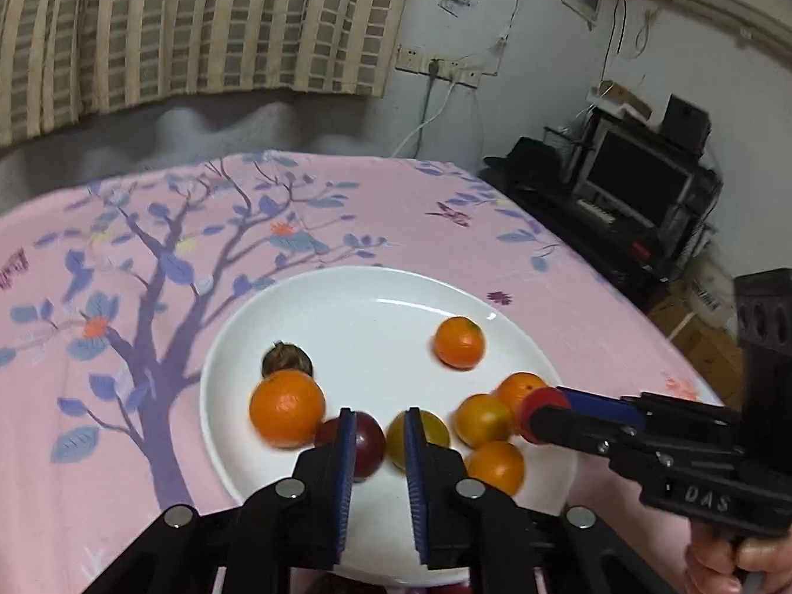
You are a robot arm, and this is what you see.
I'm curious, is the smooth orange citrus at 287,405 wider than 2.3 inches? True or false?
false

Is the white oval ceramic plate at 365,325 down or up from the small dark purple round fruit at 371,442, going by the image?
up

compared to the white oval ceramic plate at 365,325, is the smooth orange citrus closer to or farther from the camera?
closer

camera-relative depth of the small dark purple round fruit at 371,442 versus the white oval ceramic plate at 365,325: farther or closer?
closer

